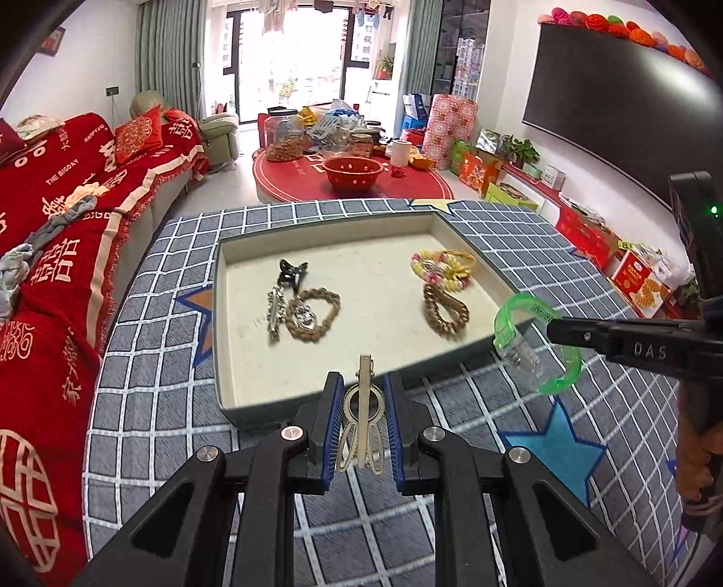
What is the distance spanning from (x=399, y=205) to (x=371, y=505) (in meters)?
0.43

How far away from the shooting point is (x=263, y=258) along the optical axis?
0.31 metres

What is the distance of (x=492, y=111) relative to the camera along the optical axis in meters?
1.99

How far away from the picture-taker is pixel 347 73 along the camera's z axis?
3.24 m

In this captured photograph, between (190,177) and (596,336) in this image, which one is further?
(190,177)

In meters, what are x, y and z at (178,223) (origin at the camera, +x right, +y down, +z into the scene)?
(-0.302, -0.139, 0.366)

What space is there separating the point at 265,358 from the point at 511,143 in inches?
103.23

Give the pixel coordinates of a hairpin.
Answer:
(362, 425)

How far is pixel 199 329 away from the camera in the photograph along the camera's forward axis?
236mm

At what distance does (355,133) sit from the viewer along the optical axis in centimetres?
104.9

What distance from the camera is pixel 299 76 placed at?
3.06 meters

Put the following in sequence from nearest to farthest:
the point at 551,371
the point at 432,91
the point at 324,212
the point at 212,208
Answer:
the point at 551,371, the point at 324,212, the point at 212,208, the point at 432,91

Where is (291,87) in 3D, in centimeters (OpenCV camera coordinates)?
(-111.5, -338.5, 316.1)

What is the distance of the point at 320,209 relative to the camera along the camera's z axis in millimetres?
418

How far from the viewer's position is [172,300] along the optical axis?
25.9 centimetres

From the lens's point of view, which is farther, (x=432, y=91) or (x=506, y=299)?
(x=432, y=91)

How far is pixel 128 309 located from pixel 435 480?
34.3cm

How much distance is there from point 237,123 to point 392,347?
2.59 meters
